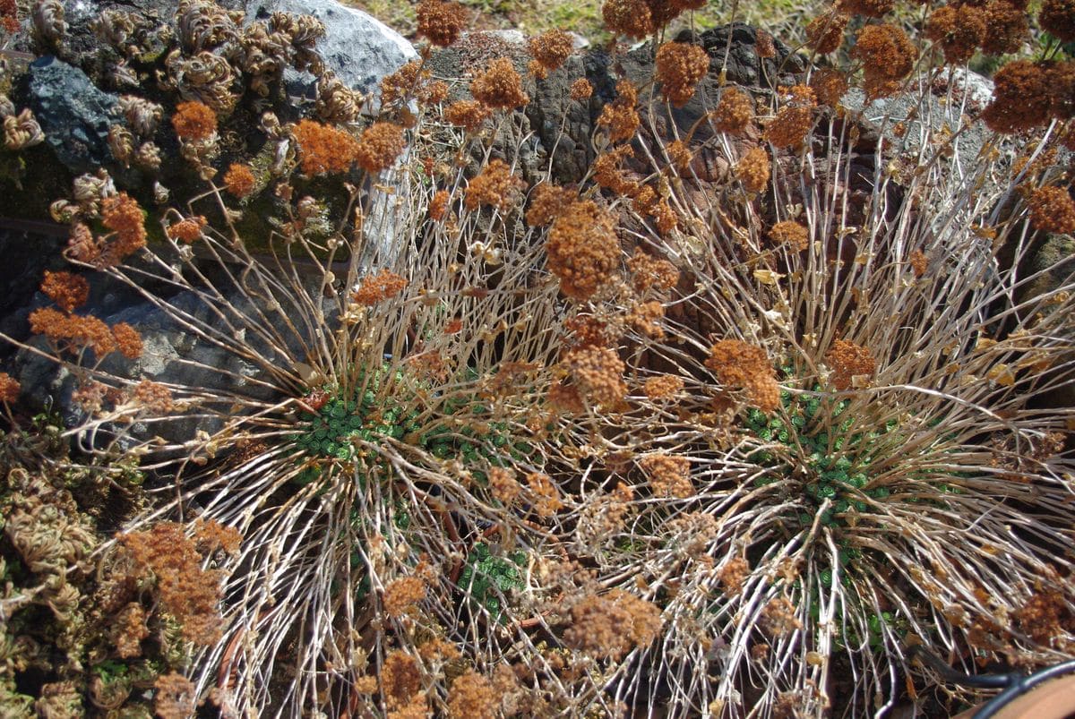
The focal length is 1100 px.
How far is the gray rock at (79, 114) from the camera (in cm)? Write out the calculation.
Edge pixels: (74, 67), (74, 173)
True size: about 7.9 cm
Size in the image = 173 - 67 = 106 px
Depth = focal length * true size / size in the image = 1100 * 7.9 / 106 = 82.0 cm
